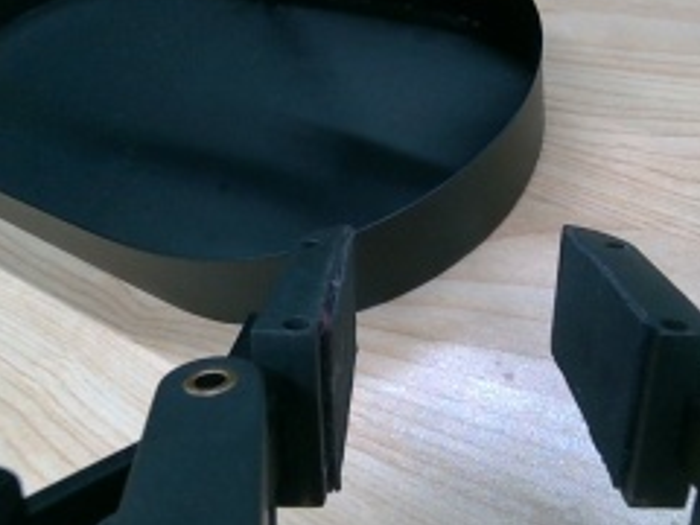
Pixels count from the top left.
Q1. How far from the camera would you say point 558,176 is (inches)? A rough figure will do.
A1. Depth: 7in.

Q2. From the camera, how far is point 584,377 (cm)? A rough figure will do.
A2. Approximately 9cm.

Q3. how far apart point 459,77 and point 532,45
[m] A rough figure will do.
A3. Estimated: 0.03m.

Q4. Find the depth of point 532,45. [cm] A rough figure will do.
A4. It's about 19cm away.

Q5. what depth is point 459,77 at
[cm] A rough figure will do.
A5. I'd say 22cm.

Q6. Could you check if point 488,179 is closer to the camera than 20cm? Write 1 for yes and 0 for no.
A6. 1

